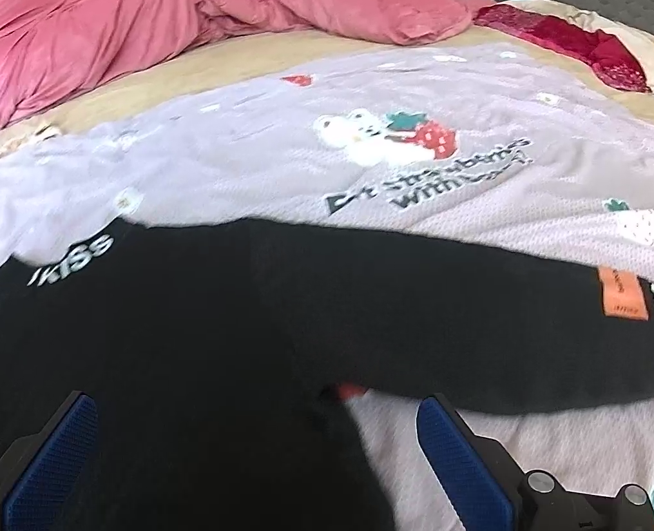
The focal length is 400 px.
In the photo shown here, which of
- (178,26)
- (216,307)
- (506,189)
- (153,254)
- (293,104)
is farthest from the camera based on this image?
(178,26)

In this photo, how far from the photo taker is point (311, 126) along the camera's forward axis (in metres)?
0.450

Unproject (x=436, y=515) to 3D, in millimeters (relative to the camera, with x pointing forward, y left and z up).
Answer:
(158, -58, -117)

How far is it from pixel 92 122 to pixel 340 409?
719 mm

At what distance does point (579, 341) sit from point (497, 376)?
0.072m

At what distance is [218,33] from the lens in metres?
1.000

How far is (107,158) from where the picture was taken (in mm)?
462

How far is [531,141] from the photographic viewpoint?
1.332 feet

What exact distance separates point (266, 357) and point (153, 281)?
0.393ft

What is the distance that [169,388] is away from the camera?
0.709 feet

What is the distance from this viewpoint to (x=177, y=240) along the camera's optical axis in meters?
0.312

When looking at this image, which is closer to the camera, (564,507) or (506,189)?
(564,507)

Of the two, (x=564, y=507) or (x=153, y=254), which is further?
(x=153, y=254)

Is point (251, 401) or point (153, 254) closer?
point (251, 401)

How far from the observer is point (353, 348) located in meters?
0.222

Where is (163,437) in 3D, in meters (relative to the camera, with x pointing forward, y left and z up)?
(0.193, 0.089, -0.097)

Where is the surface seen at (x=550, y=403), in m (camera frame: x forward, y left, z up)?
(0.192, -0.132, -0.075)

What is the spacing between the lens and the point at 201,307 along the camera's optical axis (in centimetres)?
26.0

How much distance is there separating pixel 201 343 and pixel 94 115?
68.7 centimetres

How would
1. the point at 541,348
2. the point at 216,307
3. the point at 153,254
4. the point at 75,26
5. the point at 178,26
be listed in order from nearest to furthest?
the point at 541,348, the point at 216,307, the point at 153,254, the point at 75,26, the point at 178,26

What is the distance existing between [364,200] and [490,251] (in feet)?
0.382

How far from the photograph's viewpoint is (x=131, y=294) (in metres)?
0.275

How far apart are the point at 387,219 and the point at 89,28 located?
3.209 feet
